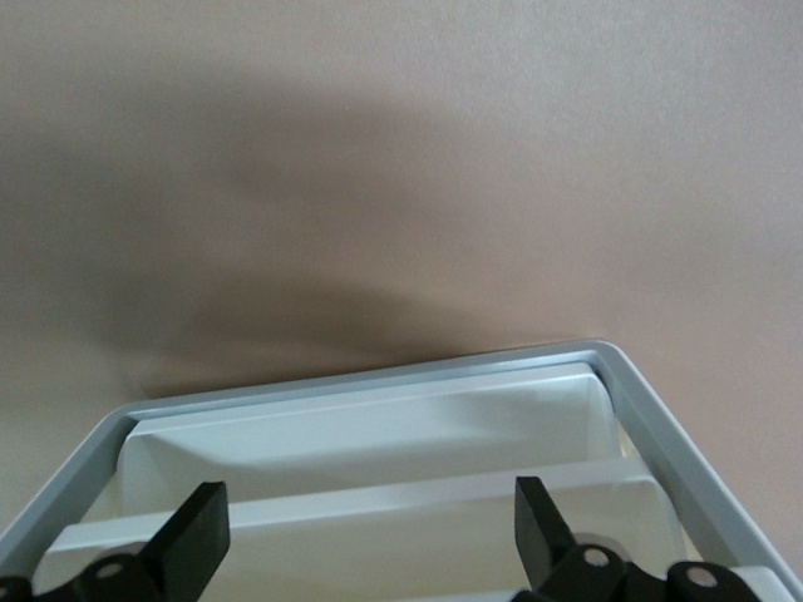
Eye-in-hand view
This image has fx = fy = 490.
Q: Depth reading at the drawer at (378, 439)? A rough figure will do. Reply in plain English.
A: The camera is 26 cm from the drawer at (378, 439).
